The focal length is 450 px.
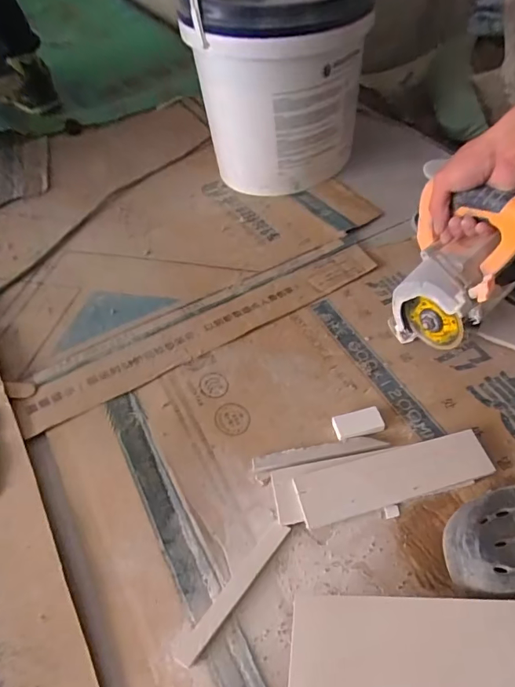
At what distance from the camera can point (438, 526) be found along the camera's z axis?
1.482 feet

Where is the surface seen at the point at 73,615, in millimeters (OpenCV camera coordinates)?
(-176, 269, 438)

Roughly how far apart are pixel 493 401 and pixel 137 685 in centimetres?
52.4

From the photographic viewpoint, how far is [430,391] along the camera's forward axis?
0.580 m

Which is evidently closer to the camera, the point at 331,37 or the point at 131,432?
the point at 131,432

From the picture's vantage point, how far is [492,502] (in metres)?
0.416

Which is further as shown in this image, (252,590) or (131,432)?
(131,432)

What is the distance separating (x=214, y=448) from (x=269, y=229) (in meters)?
0.471

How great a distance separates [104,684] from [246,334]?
450 millimetres

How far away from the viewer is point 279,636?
401mm

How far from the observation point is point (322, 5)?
0.794 m

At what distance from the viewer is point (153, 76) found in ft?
4.533

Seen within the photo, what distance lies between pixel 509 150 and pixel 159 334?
50.2cm

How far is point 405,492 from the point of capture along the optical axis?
0.470 m

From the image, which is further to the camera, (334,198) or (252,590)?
(334,198)

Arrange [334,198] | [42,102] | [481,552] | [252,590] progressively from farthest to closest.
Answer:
[42,102], [334,198], [252,590], [481,552]

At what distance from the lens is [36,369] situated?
67.7cm

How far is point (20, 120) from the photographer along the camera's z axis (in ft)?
3.968

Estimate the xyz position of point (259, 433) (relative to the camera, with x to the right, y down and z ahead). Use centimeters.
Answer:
(0.7, 12.0, 57.0)

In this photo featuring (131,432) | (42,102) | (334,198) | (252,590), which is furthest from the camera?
(42,102)

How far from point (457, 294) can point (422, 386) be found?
142mm

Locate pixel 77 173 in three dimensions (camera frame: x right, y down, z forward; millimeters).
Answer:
(-343, -324, 1048)

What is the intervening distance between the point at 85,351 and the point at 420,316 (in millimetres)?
470
